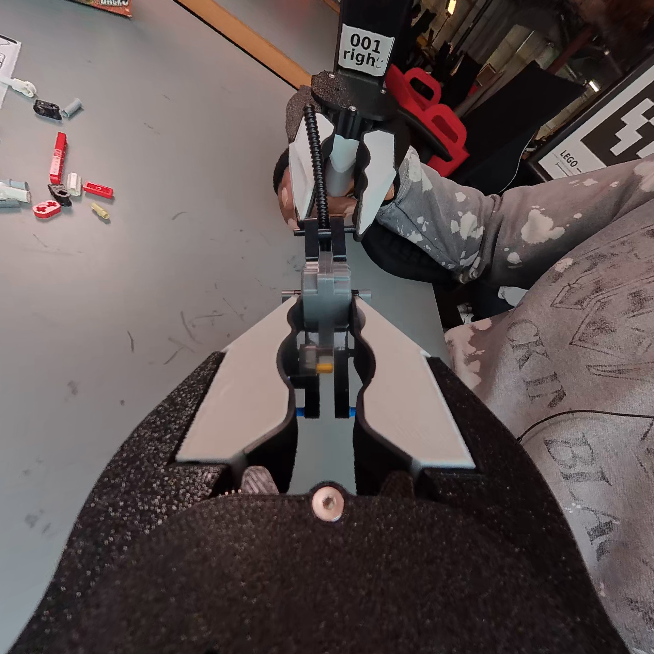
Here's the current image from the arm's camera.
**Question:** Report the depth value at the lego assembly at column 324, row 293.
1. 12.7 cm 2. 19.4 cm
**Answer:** 1

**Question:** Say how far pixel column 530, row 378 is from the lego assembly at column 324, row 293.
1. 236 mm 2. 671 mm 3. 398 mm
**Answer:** 1

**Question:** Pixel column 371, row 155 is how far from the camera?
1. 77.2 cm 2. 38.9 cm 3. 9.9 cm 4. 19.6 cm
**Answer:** 4

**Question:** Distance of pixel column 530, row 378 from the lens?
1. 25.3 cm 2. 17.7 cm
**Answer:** 1

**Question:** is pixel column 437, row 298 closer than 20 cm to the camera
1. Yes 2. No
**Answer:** 2

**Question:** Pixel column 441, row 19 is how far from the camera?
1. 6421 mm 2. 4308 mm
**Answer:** 2

